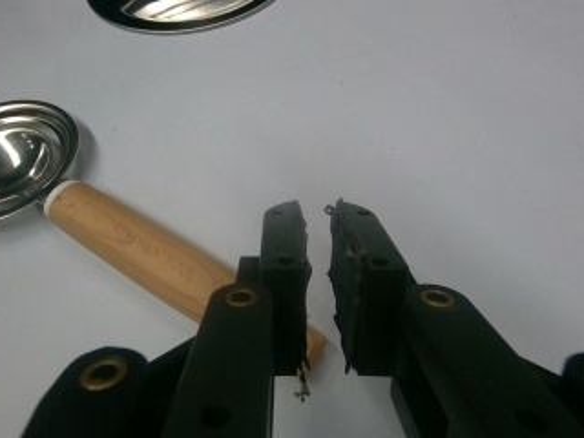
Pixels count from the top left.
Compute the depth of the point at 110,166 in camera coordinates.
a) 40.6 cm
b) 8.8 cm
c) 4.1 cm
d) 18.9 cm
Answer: d
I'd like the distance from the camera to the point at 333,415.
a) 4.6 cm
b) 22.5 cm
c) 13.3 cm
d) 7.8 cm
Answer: c
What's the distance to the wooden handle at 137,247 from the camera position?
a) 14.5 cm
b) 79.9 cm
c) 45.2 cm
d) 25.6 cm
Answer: a
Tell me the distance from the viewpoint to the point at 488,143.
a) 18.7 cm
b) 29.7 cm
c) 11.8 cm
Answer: a
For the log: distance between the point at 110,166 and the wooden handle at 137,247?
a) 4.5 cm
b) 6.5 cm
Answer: b
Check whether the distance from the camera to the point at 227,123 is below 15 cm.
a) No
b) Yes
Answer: a
